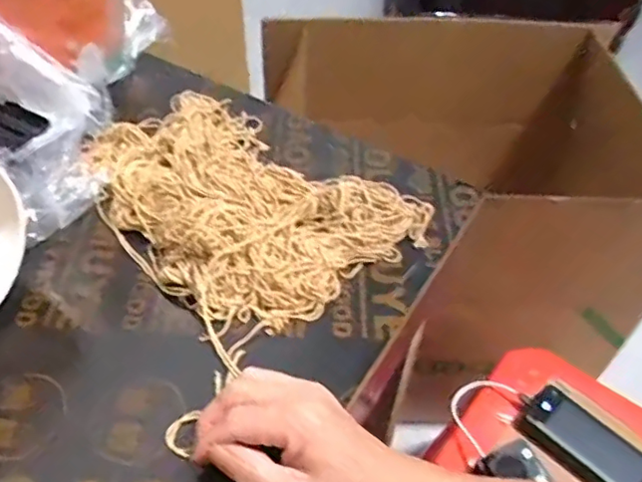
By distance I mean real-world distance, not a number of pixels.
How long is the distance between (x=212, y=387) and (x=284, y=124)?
31.3 centimetres

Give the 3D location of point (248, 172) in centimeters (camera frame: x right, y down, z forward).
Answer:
(-6.7, -6.4, 54.2)

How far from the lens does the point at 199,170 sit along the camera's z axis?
53.5cm

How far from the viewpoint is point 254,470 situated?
0.34 metres

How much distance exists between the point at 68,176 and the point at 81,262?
0.09 meters

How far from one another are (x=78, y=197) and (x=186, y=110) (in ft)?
0.48

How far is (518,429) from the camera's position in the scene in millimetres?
763

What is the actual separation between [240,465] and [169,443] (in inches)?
2.75

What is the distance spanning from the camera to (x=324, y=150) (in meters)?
0.61

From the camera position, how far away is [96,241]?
51.4 cm

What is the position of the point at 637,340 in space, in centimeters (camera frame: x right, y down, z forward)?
(55.5, 17.4, 101.8)

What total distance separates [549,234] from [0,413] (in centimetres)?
72.6

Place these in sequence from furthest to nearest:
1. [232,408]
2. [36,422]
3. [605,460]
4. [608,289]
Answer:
[608,289]
[605,460]
[36,422]
[232,408]

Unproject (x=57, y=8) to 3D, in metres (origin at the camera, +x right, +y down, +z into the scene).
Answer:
(-0.270, -0.238, 0.595)

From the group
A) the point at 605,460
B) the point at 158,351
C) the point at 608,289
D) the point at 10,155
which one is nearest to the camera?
the point at 158,351

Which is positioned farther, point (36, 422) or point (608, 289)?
point (608, 289)

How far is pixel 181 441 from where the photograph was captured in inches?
15.28

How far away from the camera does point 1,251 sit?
44.6 centimetres

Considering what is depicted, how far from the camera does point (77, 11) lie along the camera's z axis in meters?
0.61

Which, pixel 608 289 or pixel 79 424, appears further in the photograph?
pixel 608 289

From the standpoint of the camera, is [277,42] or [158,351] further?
[277,42]

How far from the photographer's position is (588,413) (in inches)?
30.22

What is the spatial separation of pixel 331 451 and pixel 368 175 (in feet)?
1.01
